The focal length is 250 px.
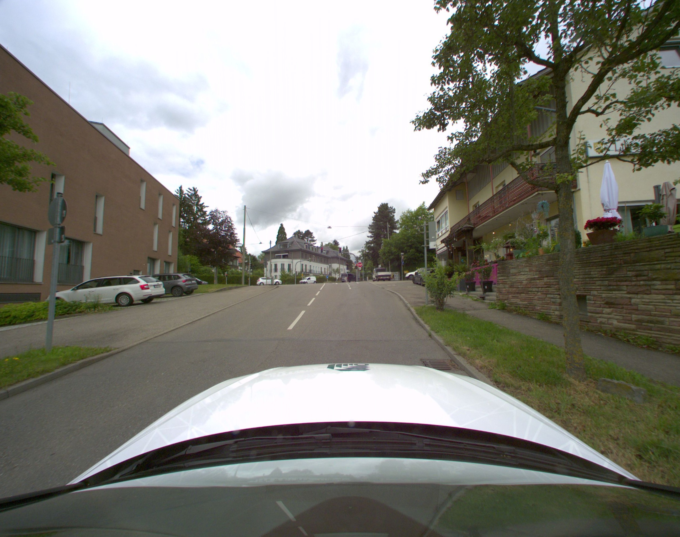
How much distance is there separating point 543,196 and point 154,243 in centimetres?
2908

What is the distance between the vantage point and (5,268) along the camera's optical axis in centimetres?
1123

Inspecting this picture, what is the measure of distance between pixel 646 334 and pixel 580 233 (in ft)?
8.81

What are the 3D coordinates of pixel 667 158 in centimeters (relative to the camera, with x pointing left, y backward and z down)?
(-428, -337, -142)

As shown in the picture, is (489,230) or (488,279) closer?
(488,279)

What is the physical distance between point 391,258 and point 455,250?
22351 mm

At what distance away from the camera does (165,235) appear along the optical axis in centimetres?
2565

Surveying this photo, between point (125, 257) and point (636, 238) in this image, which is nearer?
point (636, 238)

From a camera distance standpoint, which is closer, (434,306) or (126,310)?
(434,306)

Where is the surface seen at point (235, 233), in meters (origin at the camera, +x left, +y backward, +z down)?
(10.68, -24.97, -3.26)

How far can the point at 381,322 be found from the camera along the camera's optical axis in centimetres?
735

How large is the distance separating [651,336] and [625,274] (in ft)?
4.01

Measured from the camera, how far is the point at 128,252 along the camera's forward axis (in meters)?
19.6

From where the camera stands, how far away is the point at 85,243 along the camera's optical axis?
51.7 ft

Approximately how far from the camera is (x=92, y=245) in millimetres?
15904

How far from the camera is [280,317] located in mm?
8621

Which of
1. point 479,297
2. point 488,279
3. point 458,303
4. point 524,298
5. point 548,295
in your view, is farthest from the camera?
point 488,279

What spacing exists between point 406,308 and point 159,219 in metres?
25.9

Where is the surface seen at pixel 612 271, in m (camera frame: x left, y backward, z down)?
(-5.74, -5.45, 0.09)

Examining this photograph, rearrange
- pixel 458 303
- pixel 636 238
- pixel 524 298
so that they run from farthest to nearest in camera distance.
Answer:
pixel 458 303
pixel 524 298
pixel 636 238

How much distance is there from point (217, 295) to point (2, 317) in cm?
859

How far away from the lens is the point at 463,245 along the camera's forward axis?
19.2 metres

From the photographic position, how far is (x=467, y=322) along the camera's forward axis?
5872 millimetres
